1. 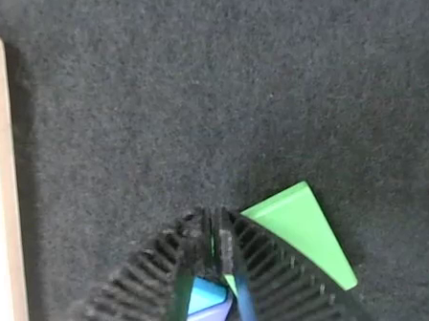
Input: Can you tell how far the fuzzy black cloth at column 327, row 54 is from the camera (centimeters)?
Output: Approx. 12.2 cm.
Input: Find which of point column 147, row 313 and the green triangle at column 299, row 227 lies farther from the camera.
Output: The green triangle at column 299, row 227.
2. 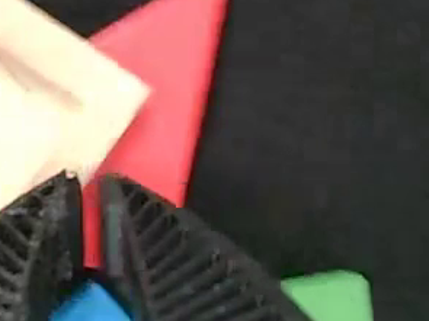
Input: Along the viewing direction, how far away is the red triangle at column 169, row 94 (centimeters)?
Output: Approx. 13.4 cm.
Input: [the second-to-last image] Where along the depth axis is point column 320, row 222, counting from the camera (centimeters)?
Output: Approx. 12.0 cm.
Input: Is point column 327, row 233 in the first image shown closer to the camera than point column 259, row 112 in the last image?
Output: Yep.
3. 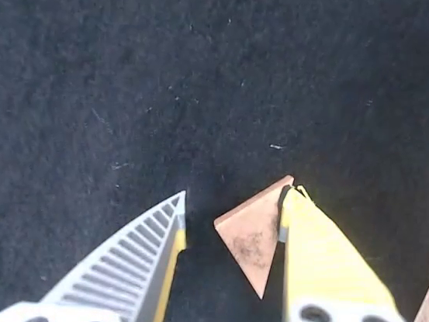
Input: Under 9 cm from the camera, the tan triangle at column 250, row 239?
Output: Nope.
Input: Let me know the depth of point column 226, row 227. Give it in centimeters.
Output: Approx. 12.8 cm.
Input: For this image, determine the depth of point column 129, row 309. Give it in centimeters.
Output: Approx. 7.8 cm.
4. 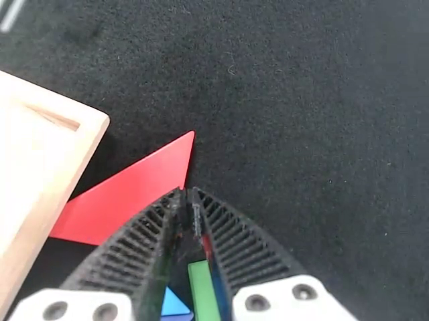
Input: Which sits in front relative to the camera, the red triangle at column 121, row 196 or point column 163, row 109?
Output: The red triangle at column 121, row 196.
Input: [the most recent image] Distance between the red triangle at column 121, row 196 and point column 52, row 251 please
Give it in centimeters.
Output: Approx. 3.9 cm.
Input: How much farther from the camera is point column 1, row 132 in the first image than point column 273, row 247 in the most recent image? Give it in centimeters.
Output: 4.2 cm.
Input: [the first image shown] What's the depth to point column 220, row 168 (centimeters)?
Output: Approx. 13.3 cm.
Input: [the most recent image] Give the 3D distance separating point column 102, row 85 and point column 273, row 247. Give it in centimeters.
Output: Approx. 12.8 cm.
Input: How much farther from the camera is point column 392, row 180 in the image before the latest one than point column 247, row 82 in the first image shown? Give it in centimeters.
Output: 2.1 cm.
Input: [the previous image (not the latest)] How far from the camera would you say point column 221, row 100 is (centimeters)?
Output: Approx. 13.7 cm.
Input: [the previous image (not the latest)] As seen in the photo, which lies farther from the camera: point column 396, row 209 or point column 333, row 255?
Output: Point column 396, row 209.
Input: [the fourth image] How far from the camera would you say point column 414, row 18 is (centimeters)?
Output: Approx. 25.1 cm.
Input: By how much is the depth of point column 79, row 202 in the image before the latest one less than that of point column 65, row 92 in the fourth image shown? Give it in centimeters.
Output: 2.5 cm.
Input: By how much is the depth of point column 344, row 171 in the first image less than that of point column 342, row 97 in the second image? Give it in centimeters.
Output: 2.7 cm.
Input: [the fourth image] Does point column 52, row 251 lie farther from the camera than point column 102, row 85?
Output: Nope.
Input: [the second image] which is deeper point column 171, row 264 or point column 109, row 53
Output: Point column 109, row 53.
